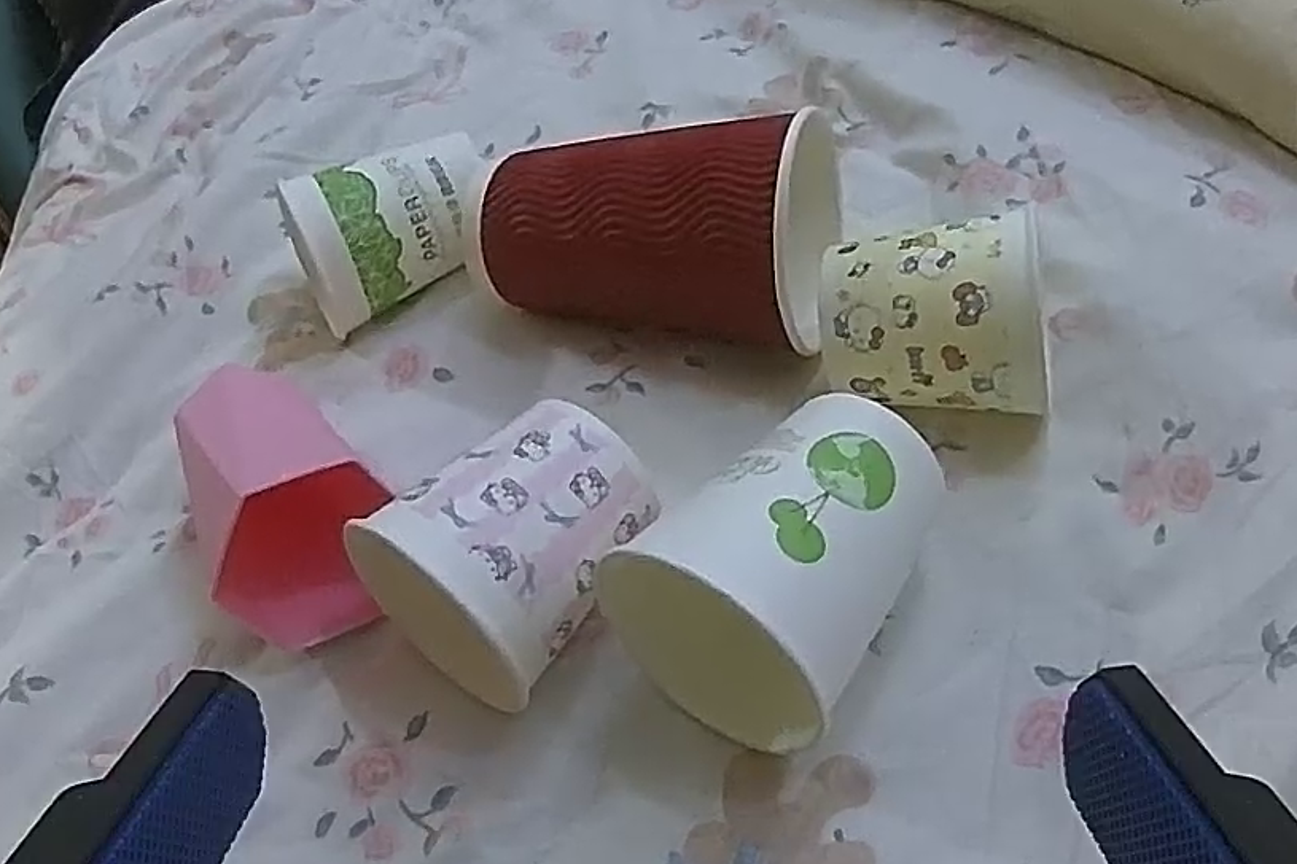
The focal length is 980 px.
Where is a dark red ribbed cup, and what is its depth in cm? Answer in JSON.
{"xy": [697, 228], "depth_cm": 31.2}
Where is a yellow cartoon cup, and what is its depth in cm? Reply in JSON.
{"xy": [936, 322], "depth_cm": 28.5}
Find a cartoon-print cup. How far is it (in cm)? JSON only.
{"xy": [484, 559], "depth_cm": 24.4}
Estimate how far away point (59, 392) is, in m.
0.388
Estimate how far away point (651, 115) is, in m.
0.466
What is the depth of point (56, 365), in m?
0.399
